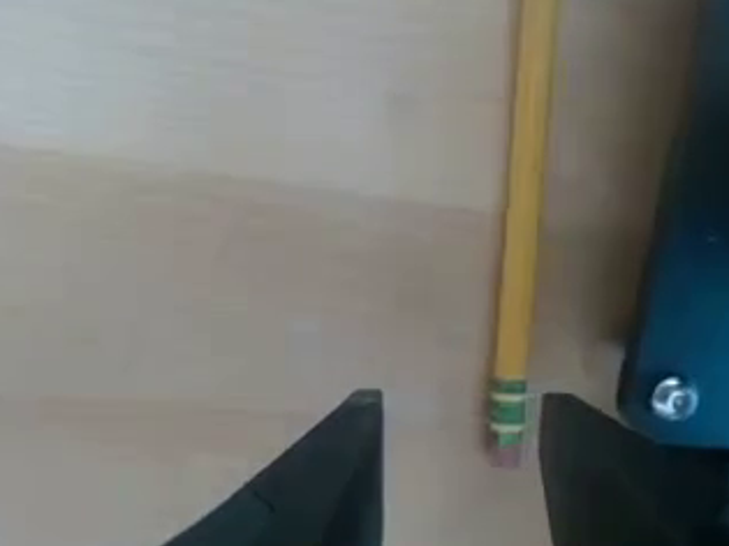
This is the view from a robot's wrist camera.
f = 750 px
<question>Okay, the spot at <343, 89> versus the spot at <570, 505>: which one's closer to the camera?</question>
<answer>the spot at <570, 505></answer>
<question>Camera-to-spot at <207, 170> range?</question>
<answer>0.146 m</answer>
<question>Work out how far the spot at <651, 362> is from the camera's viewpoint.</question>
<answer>0.149 m</answer>
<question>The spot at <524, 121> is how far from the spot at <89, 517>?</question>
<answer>0.120 m</answer>
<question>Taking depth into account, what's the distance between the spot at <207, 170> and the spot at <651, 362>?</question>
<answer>0.095 m</answer>
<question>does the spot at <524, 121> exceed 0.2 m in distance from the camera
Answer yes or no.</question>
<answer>no</answer>
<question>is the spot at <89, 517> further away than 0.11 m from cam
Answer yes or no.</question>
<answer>yes</answer>
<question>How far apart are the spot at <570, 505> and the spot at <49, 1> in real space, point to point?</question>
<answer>0.119 m</answer>
